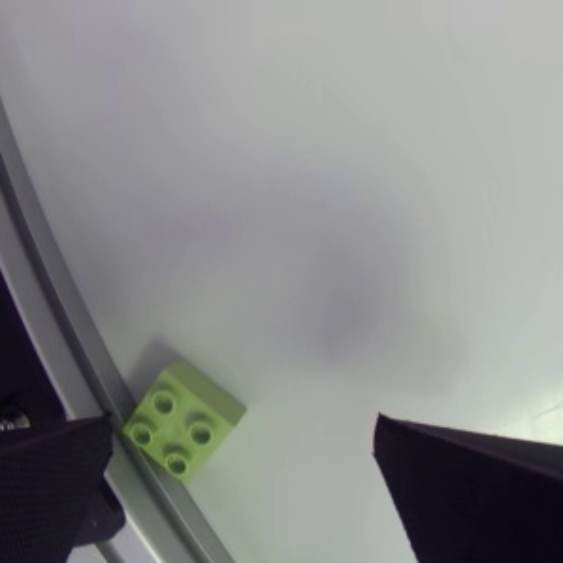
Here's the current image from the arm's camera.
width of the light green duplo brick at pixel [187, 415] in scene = 0.030 m
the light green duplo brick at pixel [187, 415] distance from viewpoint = 0.142 m
